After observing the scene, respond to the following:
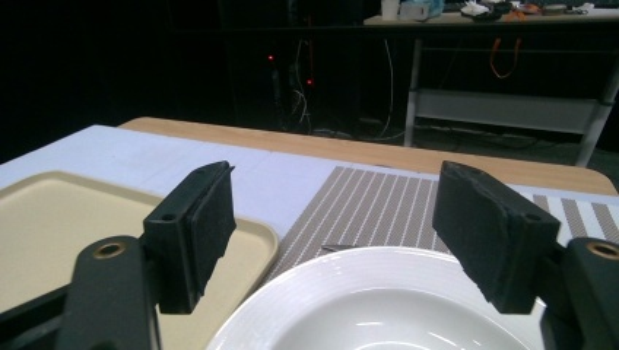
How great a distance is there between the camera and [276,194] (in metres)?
0.354

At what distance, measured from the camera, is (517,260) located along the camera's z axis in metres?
0.068

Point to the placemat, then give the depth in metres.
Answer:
[380, 204], 0.319 metres

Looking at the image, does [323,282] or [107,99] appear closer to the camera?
[323,282]

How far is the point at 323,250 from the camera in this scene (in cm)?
27.4

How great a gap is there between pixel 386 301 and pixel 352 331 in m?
0.028

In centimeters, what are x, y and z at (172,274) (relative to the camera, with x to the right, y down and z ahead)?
(-3.0, 2.2, 6.9)

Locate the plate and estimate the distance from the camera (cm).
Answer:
(365, 306), 20.1 cm

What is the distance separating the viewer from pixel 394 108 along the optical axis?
1654mm

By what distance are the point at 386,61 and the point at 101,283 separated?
166.5cm

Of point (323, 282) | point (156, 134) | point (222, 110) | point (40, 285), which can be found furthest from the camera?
point (222, 110)

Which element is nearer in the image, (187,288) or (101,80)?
(187,288)

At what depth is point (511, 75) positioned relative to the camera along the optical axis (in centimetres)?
134.9

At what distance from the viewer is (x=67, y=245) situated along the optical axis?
0.305 meters

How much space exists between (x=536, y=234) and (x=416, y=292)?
149 mm

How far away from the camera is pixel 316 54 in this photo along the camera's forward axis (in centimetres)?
173.6

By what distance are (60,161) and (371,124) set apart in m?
1.564

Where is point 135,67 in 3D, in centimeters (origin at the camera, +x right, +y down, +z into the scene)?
(-68.3, -42.1, 123.9)

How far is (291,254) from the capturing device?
27.4 cm
